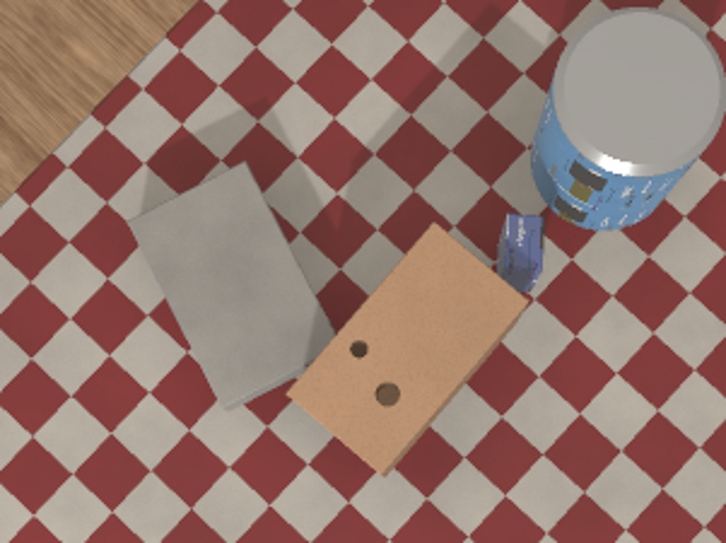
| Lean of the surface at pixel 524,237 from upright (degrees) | 90 |
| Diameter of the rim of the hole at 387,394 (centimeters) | 1.1 |
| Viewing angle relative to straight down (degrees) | 11 |
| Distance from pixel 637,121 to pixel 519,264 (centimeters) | 8.5 |
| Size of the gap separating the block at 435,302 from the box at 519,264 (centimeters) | 0.6 |
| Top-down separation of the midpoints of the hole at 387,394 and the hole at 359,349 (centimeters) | 2.4 |
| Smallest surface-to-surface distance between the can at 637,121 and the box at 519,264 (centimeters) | 1.9 |
